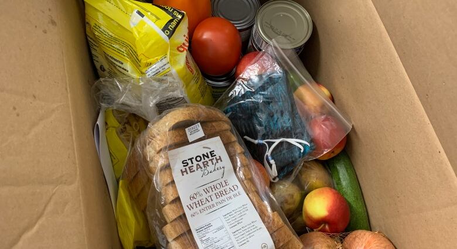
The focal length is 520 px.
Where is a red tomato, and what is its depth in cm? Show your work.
Pixel: (216, 46)
Edges: (215, 17), (217, 75)
Size in pixels = sqrt((217 - 215)^2 + (75 - 17)^2) = 58 px
Actual size ≈ 8.8 cm
Distance = focal length * actual size / size in pixels = 520 * 8.8 / 58 = 78.9 cm
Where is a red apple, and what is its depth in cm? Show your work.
Pixel: (326, 211)
Edges: (305, 197), (347, 224)
Size in pixels = sqrt((347 - 305)^2 + (224 - 197)^2) = 50 px
Actual size ≈ 7.1 cm
Distance = focal length * actual size / size in pixels = 520 * 7.1 / 50 = 73.8 cm
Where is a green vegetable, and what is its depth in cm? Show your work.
Pixel: (349, 190)
Edges: (337, 154), (363, 229)
Size in pixels = sqrt((363 - 337)^2 + (229 - 154)^2) = 79 px
Actual size ≈ 12.0 cm
Distance = focal length * actual size / size in pixels = 520 * 12.0 / 79 = 79.0 cm
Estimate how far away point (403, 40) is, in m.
0.681
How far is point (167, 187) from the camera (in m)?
0.626
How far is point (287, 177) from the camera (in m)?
0.777
